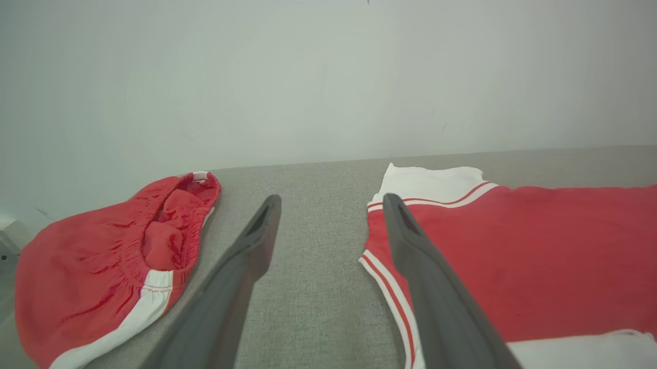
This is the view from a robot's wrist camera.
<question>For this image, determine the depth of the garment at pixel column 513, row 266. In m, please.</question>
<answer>0.209 meters</answer>
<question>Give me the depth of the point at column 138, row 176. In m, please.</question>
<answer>0.601 meters</answer>
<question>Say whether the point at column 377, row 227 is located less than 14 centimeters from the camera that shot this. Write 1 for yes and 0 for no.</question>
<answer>0</answer>
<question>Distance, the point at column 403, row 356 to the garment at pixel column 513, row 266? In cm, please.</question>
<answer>12.6 centimeters</answer>
